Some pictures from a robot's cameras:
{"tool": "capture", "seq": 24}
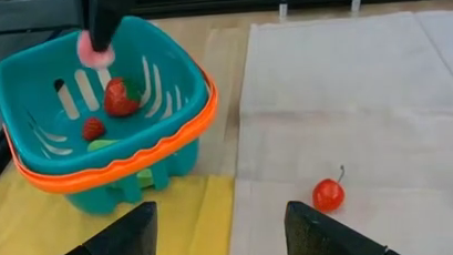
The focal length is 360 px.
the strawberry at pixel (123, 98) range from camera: 40 cm
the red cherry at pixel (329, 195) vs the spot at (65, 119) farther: the spot at (65, 119)
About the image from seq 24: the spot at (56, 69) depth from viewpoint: 40 cm
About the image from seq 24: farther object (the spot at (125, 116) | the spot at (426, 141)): the spot at (125, 116)
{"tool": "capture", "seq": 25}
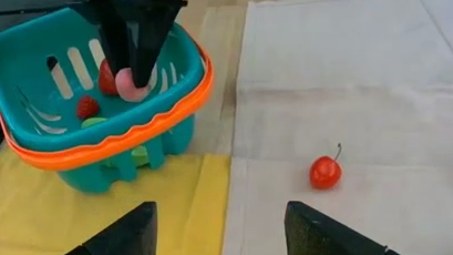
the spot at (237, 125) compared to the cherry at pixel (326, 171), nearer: the cherry at pixel (326, 171)
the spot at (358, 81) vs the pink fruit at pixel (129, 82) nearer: the pink fruit at pixel (129, 82)
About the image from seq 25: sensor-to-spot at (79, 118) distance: 38 cm
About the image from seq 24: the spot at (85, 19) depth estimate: 29 cm
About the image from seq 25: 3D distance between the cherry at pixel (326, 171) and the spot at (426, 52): 23 cm
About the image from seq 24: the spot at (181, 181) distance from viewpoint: 33 cm
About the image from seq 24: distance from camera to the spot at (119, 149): 25 cm
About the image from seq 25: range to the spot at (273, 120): 36 cm
